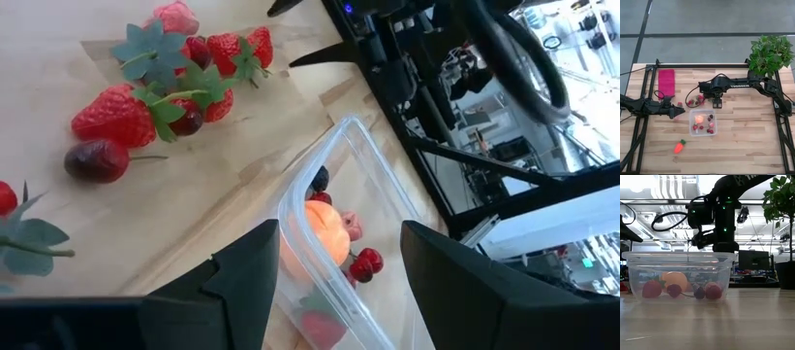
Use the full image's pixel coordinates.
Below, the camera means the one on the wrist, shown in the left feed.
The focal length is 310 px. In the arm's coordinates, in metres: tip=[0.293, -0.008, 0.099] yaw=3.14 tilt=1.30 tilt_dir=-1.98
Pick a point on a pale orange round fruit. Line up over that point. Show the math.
Pale orange round fruit: pixel (325, 226)
Spot straight below the gripper: (165, 300)
Offset right in the picture ≈ 0.069 m
Offset up in the picture ≈ 0.061 m
Picture right, in the arm's axes = (cos(yaw), sin(yaw)) = (cos(3.14), sin(3.14)) = (-1.000, 0.002)
Picture up, in the arm's axes = (-sin(yaw), cos(yaw)) = (-0.002, -1.000)
Move = offset right * picture right + offset up * picture up = 0.069 * (-1.000, 0.002) + 0.061 * (-0.002, -1.000) = (-0.069, -0.061) m
Target = tip + move = (0.293, -0.008) + (-0.069, -0.061) = (0.224, -0.069) m
Distance to move = sqrt((-0.069)^2 + (-0.061)^2) = 0.092 m
Lined up before the move (within 0.02 m)? 0.092 >= 0.02, so no
